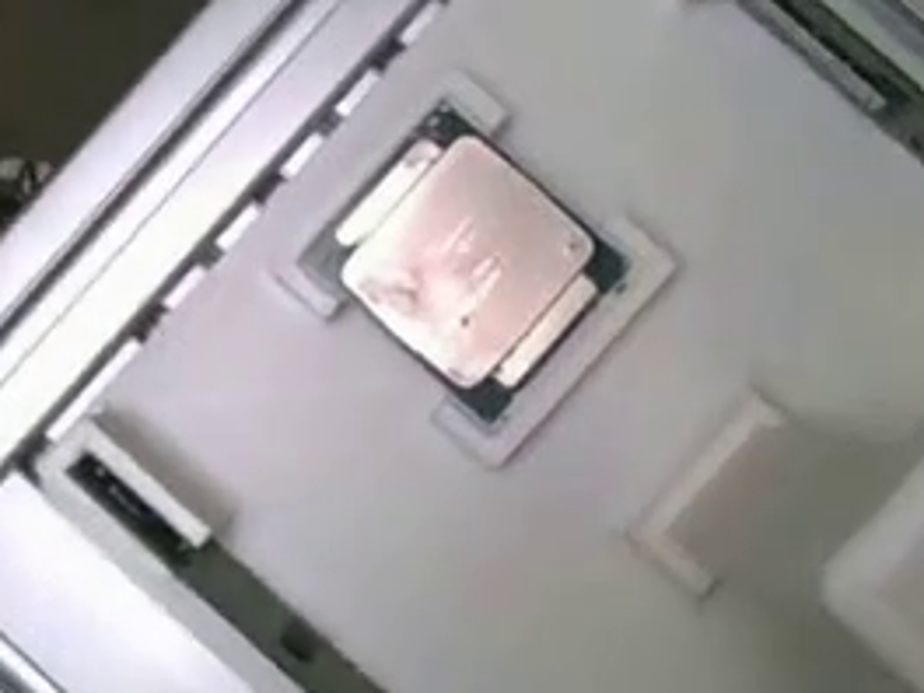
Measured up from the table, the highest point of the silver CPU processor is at 0.9 inches.
